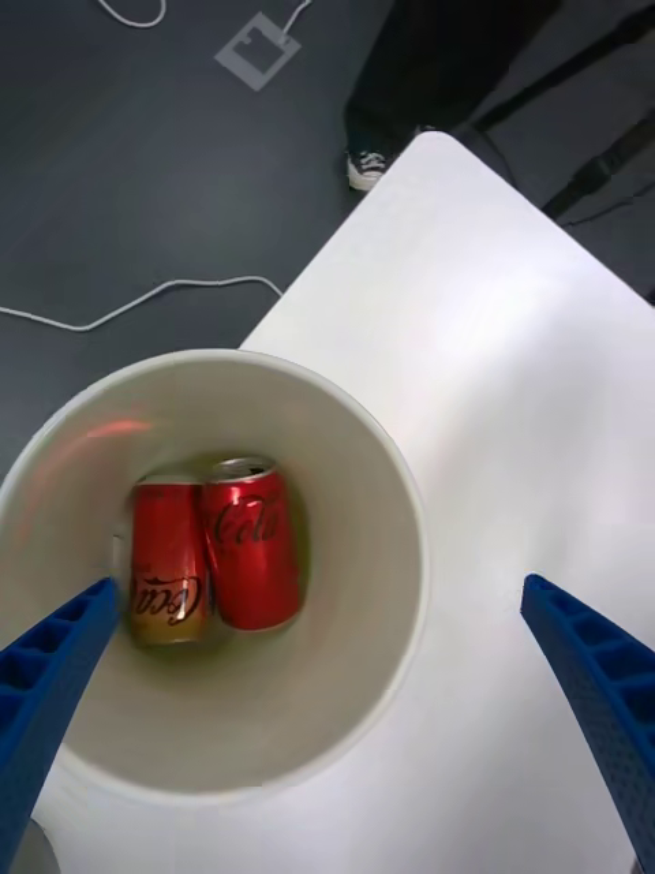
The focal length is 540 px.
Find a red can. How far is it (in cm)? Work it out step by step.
Location: (251, 544)
Opposite edges: (239, 459), (263, 628)
Span in the image = √((263 − 239)² + (628 − 459)²) = 171 px
Physical span ≈ 11.9 cm
Depth = focal length × physical span / span in the image = 540 × 11.9 / 171 = 37.6 cm
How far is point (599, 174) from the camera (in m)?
1.019
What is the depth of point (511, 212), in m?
0.644
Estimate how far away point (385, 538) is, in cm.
30.4
